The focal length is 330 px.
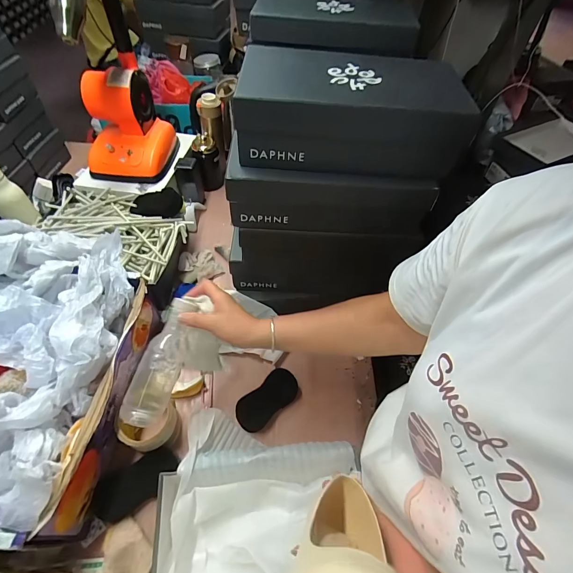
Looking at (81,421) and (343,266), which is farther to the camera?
(343,266)

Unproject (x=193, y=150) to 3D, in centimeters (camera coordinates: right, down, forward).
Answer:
(-25.0, -36.8, 88.6)

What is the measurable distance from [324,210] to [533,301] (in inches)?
12.12

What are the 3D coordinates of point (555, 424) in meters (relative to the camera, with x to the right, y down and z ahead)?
(0.159, 0.081, 0.194)

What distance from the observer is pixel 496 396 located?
22.9 cm

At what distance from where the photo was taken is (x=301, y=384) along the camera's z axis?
0.65 meters

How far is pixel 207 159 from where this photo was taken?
2.957ft

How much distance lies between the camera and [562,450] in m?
0.19

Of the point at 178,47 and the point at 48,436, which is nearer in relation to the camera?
the point at 48,436

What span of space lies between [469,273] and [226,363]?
514 mm

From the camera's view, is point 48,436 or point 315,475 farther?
point 315,475

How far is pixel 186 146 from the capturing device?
36.77 inches

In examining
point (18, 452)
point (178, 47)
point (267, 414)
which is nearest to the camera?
point (18, 452)

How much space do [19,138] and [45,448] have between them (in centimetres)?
80.9

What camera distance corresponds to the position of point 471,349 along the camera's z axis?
0.838 ft

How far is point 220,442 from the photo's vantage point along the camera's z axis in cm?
55.7

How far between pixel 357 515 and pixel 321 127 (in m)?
0.47

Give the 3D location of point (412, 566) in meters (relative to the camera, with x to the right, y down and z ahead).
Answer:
(0.120, 0.265, 0.315)

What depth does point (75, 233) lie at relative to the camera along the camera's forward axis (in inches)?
27.15

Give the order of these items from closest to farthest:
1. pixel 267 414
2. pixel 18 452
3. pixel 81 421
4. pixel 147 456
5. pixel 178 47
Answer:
pixel 18 452
pixel 81 421
pixel 147 456
pixel 267 414
pixel 178 47

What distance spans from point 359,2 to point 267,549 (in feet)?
3.06

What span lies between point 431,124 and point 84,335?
552 millimetres

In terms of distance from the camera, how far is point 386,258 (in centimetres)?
57.3
